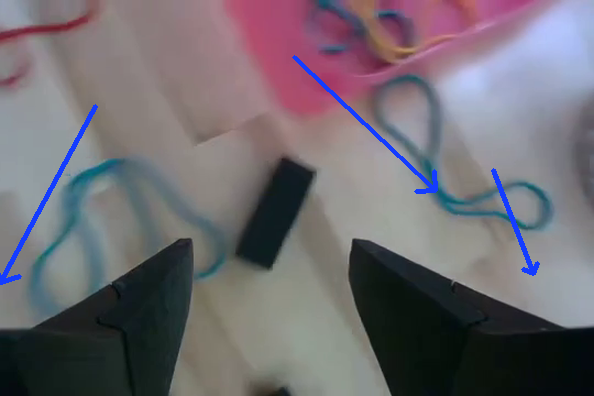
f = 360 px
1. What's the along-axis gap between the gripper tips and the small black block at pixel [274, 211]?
About 6.2 centimetres along the axis.
